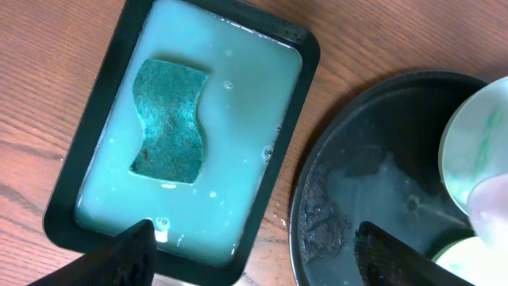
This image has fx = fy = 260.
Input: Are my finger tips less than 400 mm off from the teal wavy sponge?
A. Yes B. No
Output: A
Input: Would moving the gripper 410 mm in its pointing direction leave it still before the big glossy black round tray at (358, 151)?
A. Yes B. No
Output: B
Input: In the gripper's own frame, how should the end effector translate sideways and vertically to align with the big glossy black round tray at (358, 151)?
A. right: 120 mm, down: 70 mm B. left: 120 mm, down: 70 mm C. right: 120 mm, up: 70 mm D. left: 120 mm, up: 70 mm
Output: A
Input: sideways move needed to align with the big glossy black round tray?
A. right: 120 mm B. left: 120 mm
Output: A
